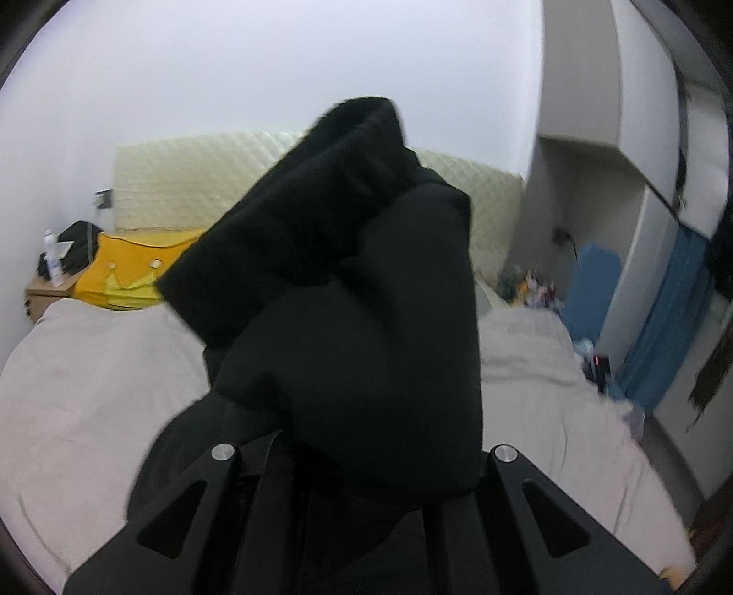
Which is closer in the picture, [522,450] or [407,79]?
[522,450]

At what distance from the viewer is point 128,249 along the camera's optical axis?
0.720 meters

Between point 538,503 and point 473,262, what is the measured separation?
116.9 cm

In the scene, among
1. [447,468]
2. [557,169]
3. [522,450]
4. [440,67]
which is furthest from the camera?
[557,169]

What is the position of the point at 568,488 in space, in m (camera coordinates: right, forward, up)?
(0.381, 0.333, -0.347)

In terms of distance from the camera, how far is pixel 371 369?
69 mm

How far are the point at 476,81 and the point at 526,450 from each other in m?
1.282

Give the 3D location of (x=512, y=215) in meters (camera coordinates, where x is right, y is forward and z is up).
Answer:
(0.638, 1.055, 0.373)

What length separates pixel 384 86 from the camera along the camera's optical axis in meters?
0.820

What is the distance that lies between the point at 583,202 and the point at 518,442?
125.2 centimetres

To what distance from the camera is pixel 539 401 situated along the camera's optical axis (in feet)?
1.768

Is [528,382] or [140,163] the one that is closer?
[528,382]

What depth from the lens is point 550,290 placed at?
1.154 m

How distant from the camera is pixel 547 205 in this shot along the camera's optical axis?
1.078 meters

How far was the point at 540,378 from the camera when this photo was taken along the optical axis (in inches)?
23.58

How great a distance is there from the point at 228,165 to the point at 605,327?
1658mm

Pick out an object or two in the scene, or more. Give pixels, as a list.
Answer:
- black jacket sleeve (347, 293)

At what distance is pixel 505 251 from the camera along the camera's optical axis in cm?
113.6
